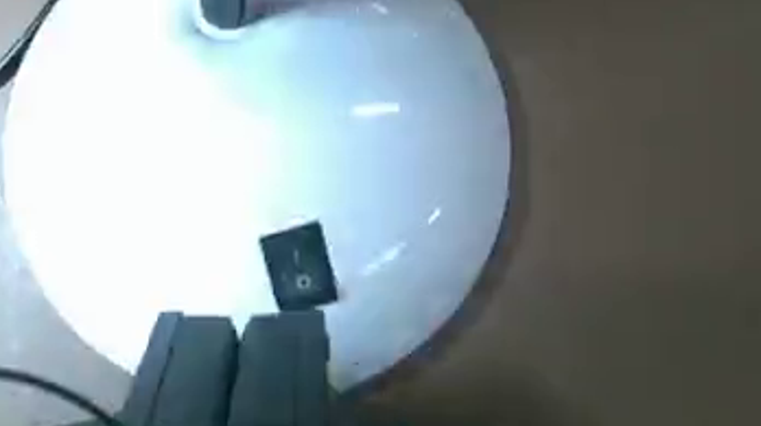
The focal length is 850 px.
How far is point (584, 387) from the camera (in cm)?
22.8
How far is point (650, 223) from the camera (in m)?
0.239
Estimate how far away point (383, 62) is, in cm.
23.6
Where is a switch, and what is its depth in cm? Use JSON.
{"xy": [294, 265], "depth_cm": 20.2}
